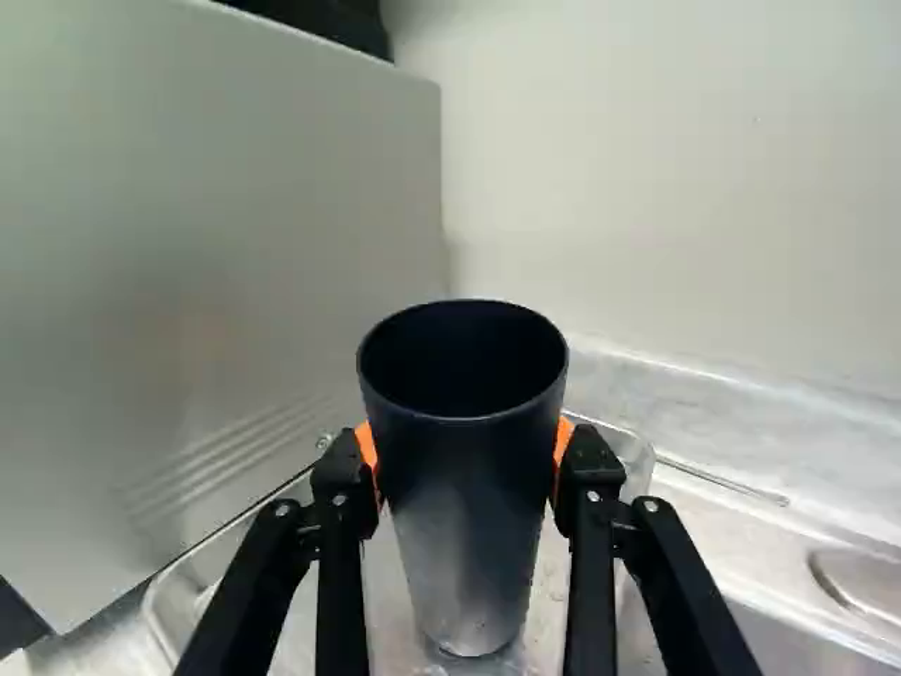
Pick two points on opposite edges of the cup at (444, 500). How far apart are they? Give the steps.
True size ≈ 16.9 cm
Edge pixels: (428, 635), (469, 300)
Size in pixels = √((469 − 428)² + (635 − 300)²) = 337 px
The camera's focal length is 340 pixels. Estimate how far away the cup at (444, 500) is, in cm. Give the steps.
Depth = focal length × true size / size in pixels = 340 × 16.9 / 337 = 17.1 cm
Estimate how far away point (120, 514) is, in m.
0.176
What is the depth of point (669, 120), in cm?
27.1
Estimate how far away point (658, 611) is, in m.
0.101
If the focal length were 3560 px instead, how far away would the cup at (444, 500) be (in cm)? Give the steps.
Depth = focal length × true size / size in pixels = 3560 × 16.9 / 337 = 178.5 cm
